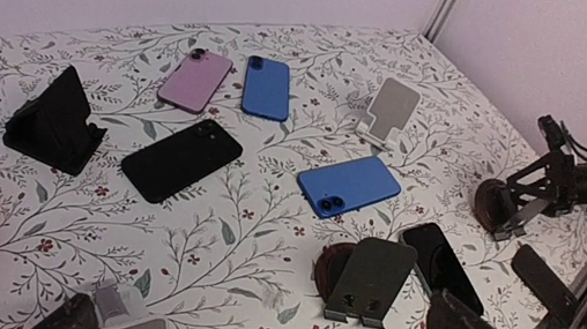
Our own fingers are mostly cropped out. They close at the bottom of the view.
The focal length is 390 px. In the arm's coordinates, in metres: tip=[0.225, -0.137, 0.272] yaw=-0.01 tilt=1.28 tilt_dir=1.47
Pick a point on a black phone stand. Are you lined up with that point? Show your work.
Black phone stand: at (50, 132)
Spot straight below the gripper: below the image
Gap right in the image ~ -0.166 m
Gap up in the image ~ 0.228 m
Image right, in the arm's axes = (cos(yaw), sin(yaw)) = (cos(-0.01), sin(-0.01)) = (1.000, -0.010)
Image up, in the arm's axes = (-sin(yaw), cos(yaw)) = (0.010, 1.000)
Move = gap right * image right + gap up * image up = -0.166 * (1.000, -0.010) + 0.228 * (0.010, 1.000) = (-0.164, 0.230) m
Target = tip + move = (0.225, -0.137) + (-0.164, 0.230) = (0.061, 0.093) m
Distance to move = sqrt((-0.164)**2 + 0.230**2) = 0.282 m
Lined up (within 0.02 m)? 0.282 >= 0.02, so no
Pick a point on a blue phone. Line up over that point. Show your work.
Blue phone: at (337, 189)
Spot straight below the gripper: below the image
Gap right in the image ~ 0.176 m
Gap up in the image ~ 0.271 m
Image right, in the arm's axes = (cos(yaw), sin(yaw)) = (cos(-0.01), sin(-0.01)) = (1.000, -0.010)
Image up, in the arm's axes = (-sin(yaw), cos(yaw)) = (0.010, 1.000)
Move = gap right * image right + gap up * image up = 0.176 * (1.000, -0.010) + 0.271 * (0.010, 1.000) = (0.179, 0.269) m
Target = tip + move = (0.225, -0.137) + (0.179, 0.269) = (0.404, 0.132) m
Distance to move = sqrt(0.179**2 + 0.269**2) = 0.323 m
Already lined up (within 0.02 m)? 0.323 >= 0.02, so no
